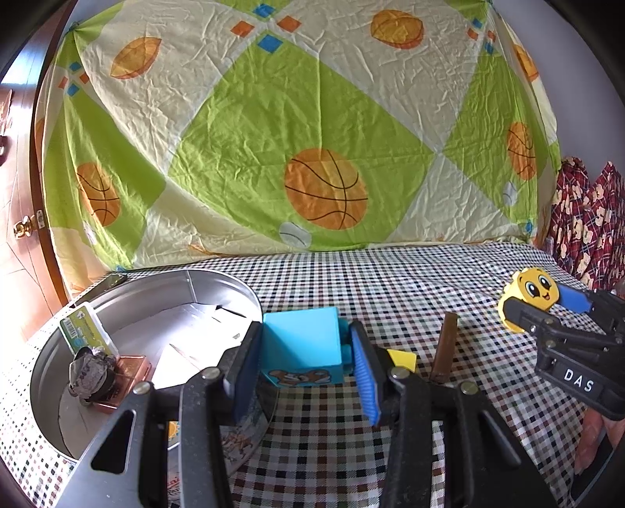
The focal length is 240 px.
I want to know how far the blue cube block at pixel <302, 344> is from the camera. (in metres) 0.105 metres, roughly.
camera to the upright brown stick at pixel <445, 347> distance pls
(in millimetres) 187 millimetres from the camera.
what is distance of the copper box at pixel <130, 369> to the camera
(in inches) About 6.8 inches from the camera.
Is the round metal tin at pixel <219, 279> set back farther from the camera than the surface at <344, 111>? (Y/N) N
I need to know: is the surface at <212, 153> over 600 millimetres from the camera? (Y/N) N
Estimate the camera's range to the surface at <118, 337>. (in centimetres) Close to 23.8 centimetres.
